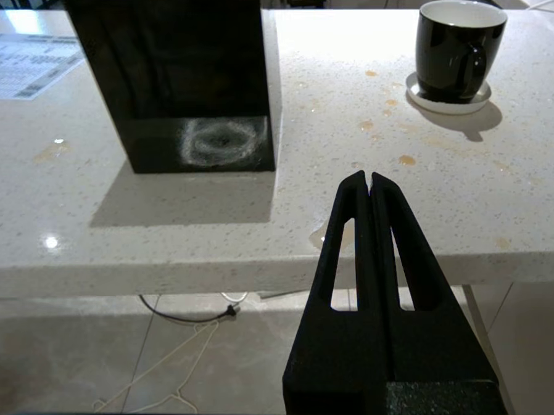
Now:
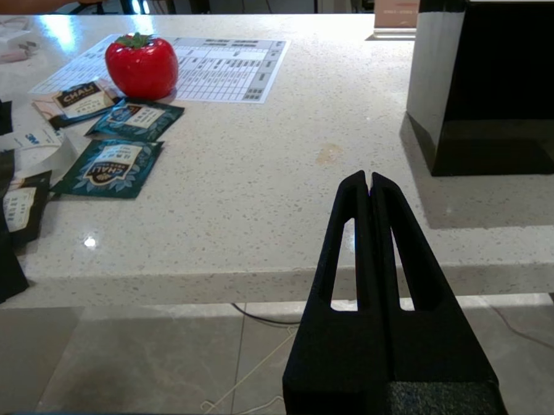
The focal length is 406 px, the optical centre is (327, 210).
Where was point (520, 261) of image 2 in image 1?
[151, 260]
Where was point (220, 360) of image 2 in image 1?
[121, 358]
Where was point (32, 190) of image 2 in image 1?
out of view
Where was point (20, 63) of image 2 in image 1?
out of view
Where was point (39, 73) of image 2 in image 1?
out of view
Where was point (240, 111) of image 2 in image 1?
[0, 108]
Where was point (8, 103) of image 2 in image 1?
out of view
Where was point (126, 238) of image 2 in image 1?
out of view
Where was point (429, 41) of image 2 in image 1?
hidden
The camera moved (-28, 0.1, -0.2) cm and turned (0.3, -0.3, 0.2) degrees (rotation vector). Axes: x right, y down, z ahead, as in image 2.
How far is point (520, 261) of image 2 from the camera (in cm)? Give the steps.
In image 1: (151, 260)
Lens distortion: small
Without the rotation = (151, 260) rotated by (-0.3, 0.3, -0.2) degrees = (154, 263)
Parallax in x = 154 - 520 = -366 px
Pixels from centre = 154 - 327 = -173 px
Depth = (focal length × move right - pixels from centre × move ahead) / parallax = (406 × (-28) - (-173) × (-0.2)) / (-366) = (-11368 - 34.6) / (-366) = -11402.6 / (-366) = 31.2 cm
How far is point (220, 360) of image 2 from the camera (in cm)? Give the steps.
In image 1: (121, 358)
Lens distortion: small
Without the rotation = (121, 358) rotated by (-0.3, 0.3, -0.2) degrees = (124, 361)
Parallax in x = 124 - 220 = -96 px
Pixels from centre = 124 - 327 = -203 px
Depth = (focal length × move right - pixels from centre × move ahead) / parallax = (406 × (-28) - (-203) × (-0.2)) / (-96) = (-11368 - 40.6) / (-96) = -11408.6 / (-96) = 118.8 cm
